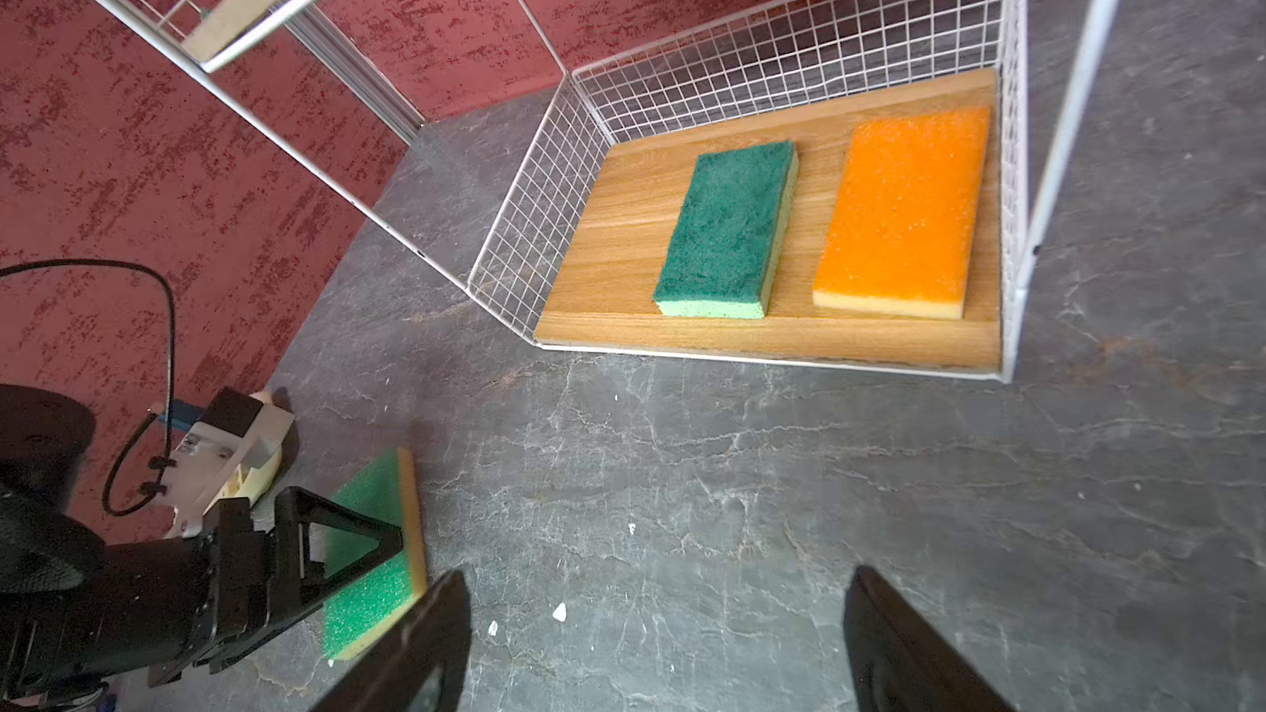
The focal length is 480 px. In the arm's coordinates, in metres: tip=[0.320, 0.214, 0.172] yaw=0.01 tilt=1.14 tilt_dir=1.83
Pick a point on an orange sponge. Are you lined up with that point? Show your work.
Orange sponge: pixel (897, 250)
Where the gripper would land if lowered straight down: (819, 645)
Gap right in the picture ≈ 0.080 m
Gap up in the picture ≈ 0.153 m
Picture right, in the arm's axes = (cos(yaw), sin(yaw)) = (cos(0.01), sin(0.01)) = (1.000, 0.010)
Picture up, in the arm's axes = (-sin(yaw), cos(yaw)) = (-0.010, 1.000)
Move = gap right × picture right + gap up × picture up = 0.080 × (1.000, 0.010) + 0.153 × (-0.010, 1.000) = (0.078, 0.154) m
New position = tip + move = (0.320, 0.214) + (0.078, 0.154) = (0.398, 0.368) m
Distance to move = √(0.078² + 0.154²) = 0.173 m
Lined up (within 0.02 m)? 0.173 ≥ 0.02, so no
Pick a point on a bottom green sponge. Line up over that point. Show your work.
Bottom green sponge: pixel (365, 609)
Where the gripper would land if lowered straight down: (819, 645)
Gap right in the picture ≈ -0.290 m
Gap up in the picture ≈ 0.028 m
Picture right, in the arm's axes = (cos(yaw), sin(yaw)) = (cos(0.01), sin(0.01)) = (1.000, 0.010)
Picture up, in the arm's axes = (-sin(yaw), cos(yaw)) = (-0.010, 1.000)
Move = gap right × picture right + gap up × picture up = -0.290 × (1.000, 0.010) + 0.028 × (-0.010, 1.000) = (-0.290, 0.025) m
New position = tip + move = (0.320, 0.214) + (-0.290, 0.025) = (0.030, 0.239) m
Distance to move = √((-0.290)² + 0.025²) = 0.291 m
Lined up before the move (within 0.02 m)? 0.291 ≥ 0.02, so no
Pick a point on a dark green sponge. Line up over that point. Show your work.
Dark green sponge: pixel (731, 225)
Where the gripper would land if lowered straight down: (819, 645)
Gap right in the picture ≈ -0.002 m
Gap up in the picture ≈ 0.206 m
Picture right, in the arm's axes = (cos(yaw), sin(yaw)) = (cos(0.01), sin(0.01)) = (1.000, 0.010)
Picture up, in the arm's axes = (-sin(yaw), cos(yaw)) = (-0.010, 1.000)
Move = gap right × picture right + gap up × picture up = -0.002 × (1.000, 0.010) + 0.206 × (-0.010, 1.000) = (-0.004, 0.206) m
New position = tip + move = (0.320, 0.214) + (-0.004, 0.206) = (0.316, 0.420) m
Distance to move = √((-0.004)² + 0.206²) = 0.206 m
Lined up before the move (within 0.02 m)? 0.206 ≥ 0.02, so no
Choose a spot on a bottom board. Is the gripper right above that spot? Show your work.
Bottom board: pixel (598, 312)
Where the gripper would land if lowered straight down: (819, 645)
Gap right in the picture ≈ -0.111 m
Gap up in the picture ≈ 0.194 m
Picture right, in the arm's axes = (cos(yaw), sin(yaw)) = (cos(0.01), sin(0.01)) = (1.000, 0.010)
Picture up, in the arm's axes = (-sin(yaw), cos(yaw)) = (-0.010, 1.000)
Move = gap right × picture right + gap up × picture up = -0.111 × (1.000, 0.010) + 0.194 × (-0.010, 1.000) = (-0.113, 0.193) m
New position = tip + move = (0.320, 0.214) + (-0.113, 0.193) = (0.207, 0.407) m
Distance to move = √((-0.113)² + 0.193²) = 0.224 m
Lined up (within 0.02 m)? 0.224 ≥ 0.02, so no
